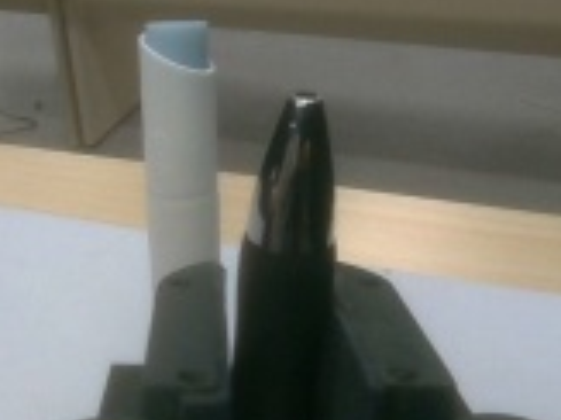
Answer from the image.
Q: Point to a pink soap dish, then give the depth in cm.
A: There isn't a pink soap dish in this view.
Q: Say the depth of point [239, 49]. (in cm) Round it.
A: Approx. 242cm.
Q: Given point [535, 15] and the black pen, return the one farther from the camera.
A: Point [535, 15].
